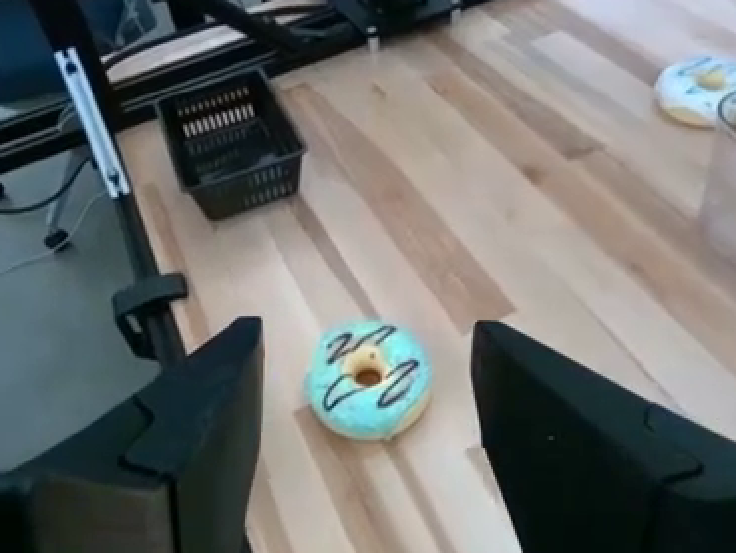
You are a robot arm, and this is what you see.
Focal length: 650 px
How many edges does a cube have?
A cube has 12 edges.
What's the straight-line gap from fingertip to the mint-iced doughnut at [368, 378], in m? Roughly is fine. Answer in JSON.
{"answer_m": 0.32}
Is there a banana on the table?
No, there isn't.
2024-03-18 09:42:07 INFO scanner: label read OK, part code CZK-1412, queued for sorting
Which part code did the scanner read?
The scanner read part code CZK-1412.
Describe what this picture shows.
Two black gripper fingers reach toward an iced doughnut on a wooden table, with a black plastic basket and another doughnut further back.
